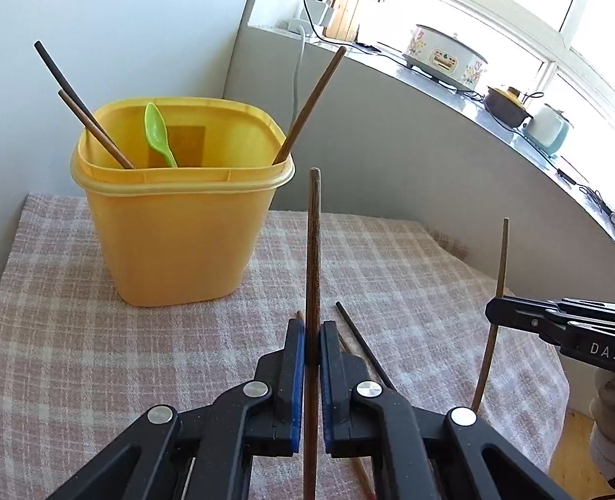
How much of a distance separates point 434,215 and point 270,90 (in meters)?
0.340

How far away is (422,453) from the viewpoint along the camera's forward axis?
0.176 feet

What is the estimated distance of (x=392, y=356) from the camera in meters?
0.274

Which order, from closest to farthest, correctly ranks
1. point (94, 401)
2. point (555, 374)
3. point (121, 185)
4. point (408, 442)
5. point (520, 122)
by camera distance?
point (408, 442) → point (121, 185) → point (94, 401) → point (555, 374) → point (520, 122)

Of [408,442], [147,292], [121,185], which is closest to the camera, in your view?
[408,442]

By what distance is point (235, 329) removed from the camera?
0.245 metres

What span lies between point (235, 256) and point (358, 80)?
1.106 feet

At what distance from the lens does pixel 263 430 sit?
6.7 centimetres

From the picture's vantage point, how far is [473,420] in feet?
0.206

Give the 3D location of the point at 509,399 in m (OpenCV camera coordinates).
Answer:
(0.233, 0.172, 0.267)

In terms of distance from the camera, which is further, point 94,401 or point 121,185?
point 94,401

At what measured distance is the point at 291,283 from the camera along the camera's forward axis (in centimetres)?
29.9

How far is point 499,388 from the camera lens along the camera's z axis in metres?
0.273

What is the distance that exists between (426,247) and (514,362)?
0.684 feet

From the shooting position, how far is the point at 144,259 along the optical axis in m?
0.181

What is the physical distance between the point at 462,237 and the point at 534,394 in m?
0.285

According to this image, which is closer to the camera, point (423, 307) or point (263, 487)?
point (263, 487)

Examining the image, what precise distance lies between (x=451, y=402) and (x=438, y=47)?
0.847m

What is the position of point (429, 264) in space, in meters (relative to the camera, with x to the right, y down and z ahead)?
(0.167, 0.020, 0.396)

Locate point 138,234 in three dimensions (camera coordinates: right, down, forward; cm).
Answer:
(-10.0, -1.0, 16.2)

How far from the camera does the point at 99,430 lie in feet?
0.482

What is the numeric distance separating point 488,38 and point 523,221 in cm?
86.1
